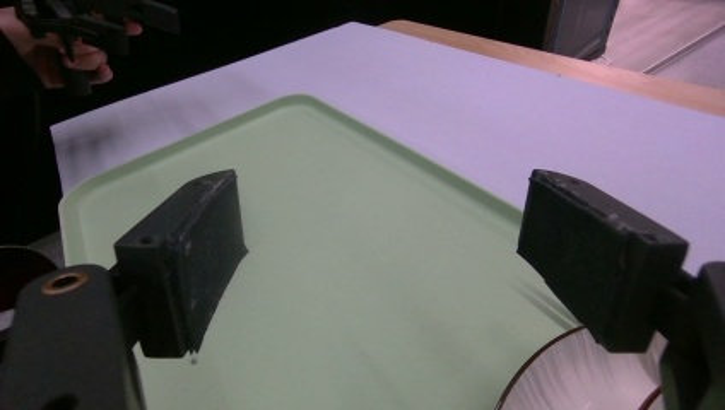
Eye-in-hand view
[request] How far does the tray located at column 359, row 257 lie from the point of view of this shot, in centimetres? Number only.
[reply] 24.7
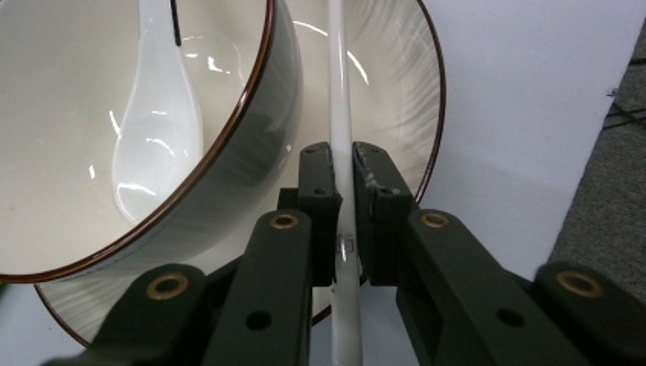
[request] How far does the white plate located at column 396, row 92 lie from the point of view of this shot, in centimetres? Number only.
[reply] 12.5
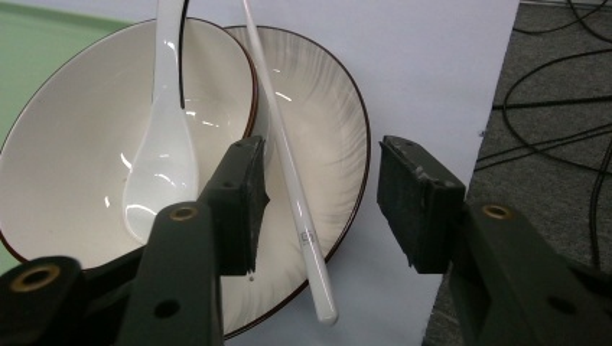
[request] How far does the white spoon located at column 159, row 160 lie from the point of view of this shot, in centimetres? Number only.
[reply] 15.6
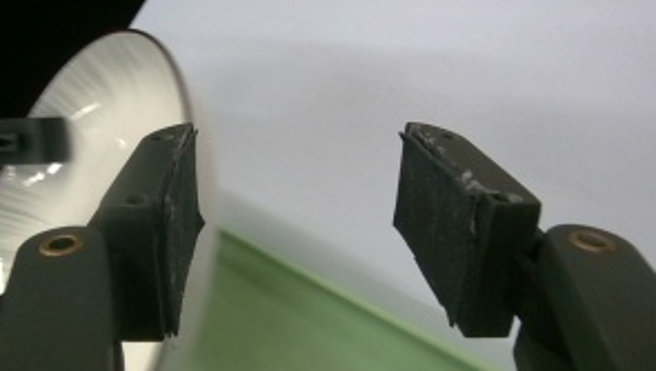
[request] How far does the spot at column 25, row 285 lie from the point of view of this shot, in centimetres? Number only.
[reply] 6.0
